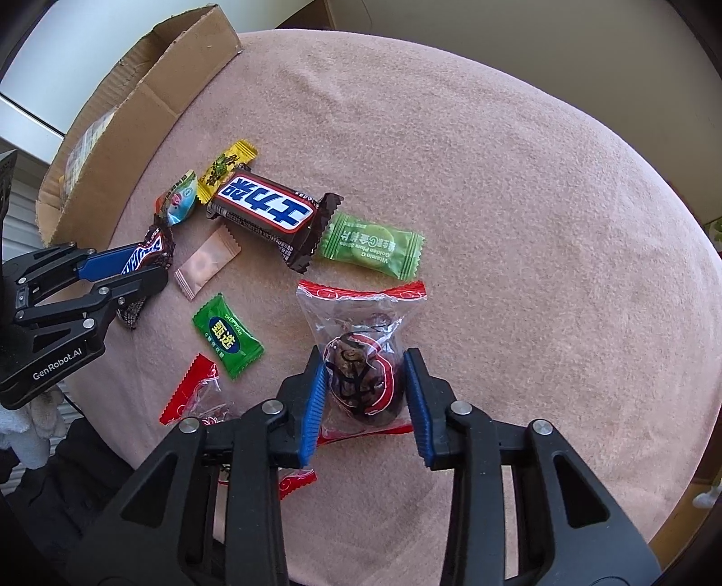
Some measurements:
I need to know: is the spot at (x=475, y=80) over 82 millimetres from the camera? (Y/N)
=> Y
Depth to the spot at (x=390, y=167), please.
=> The depth of the spot at (x=390, y=167) is 142 millimetres.
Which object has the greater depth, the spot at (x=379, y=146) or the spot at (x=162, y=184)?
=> When the spot at (x=379, y=146) and the spot at (x=162, y=184) are compared by camera distance, the farther is the spot at (x=162, y=184).
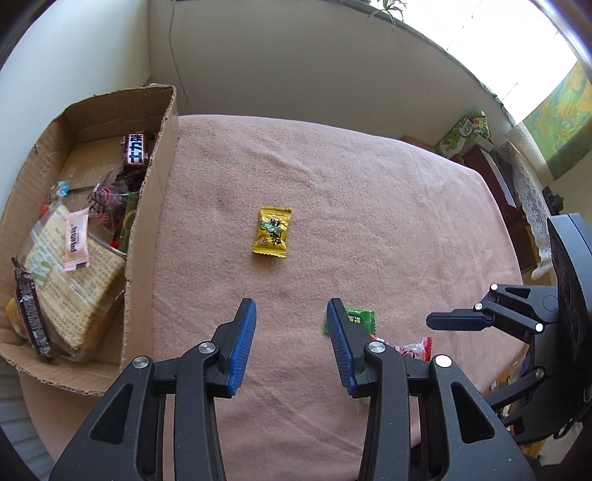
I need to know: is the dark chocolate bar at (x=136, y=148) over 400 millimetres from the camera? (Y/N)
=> N
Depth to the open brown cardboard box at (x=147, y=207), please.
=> The depth of the open brown cardboard box at (x=147, y=207) is 133 millimetres.
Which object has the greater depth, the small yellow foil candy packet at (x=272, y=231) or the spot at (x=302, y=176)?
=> When the small yellow foil candy packet at (x=272, y=231) and the spot at (x=302, y=176) are compared by camera distance, the farther is the spot at (x=302, y=176).
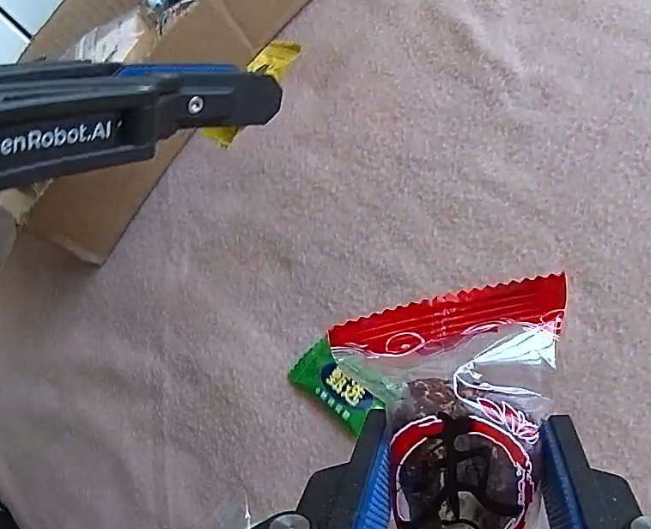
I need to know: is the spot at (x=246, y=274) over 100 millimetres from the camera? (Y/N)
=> Y
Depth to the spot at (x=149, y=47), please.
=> The depth of the spot at (x=149, y=47) is 312 millimetres.
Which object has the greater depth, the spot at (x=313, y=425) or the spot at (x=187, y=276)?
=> When the spot at (x=313, y=425) and the spot at (x=187, y=276) are compared by camera distance, the farther is the spot at (x=187, y=276).
